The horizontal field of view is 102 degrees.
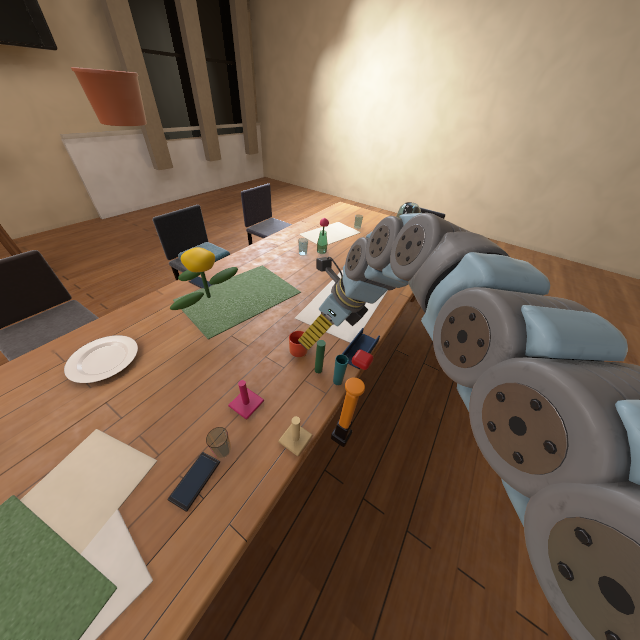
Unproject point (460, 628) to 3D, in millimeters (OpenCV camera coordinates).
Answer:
(618, 1357, 1139)

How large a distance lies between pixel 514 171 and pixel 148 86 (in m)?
5.307

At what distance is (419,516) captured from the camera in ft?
4.696

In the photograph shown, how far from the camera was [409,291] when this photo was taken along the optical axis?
166.9 centimetres

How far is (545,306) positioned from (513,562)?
1.872 meters

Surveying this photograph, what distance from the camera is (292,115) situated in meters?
5.095

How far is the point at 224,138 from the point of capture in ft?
16.373

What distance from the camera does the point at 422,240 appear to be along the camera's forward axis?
0.266 metres

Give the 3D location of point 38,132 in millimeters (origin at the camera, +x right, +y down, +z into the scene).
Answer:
(-3388, -2257, 3119)

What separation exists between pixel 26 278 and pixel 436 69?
204.05 inches

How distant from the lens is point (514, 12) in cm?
304.5

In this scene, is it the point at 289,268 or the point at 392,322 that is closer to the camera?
the point at 392,322

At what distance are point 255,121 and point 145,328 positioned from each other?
560.9cm

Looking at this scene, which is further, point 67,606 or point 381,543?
point 381,543

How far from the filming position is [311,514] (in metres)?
1.404

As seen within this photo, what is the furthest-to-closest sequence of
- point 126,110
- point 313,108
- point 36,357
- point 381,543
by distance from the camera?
point 313,108 > point 381,543 > point 36,357 > point 126,110

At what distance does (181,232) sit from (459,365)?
101.66 inches

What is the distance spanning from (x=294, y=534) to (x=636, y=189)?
5297mm

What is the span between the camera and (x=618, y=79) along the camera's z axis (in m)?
2.906

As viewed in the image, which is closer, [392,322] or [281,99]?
[392,322]

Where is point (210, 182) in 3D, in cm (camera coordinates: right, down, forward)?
(-216.4, -271.8, 512.1)

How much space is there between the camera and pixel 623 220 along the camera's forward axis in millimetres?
3453

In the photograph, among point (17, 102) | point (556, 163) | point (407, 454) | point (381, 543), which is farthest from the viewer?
point (556, 163)
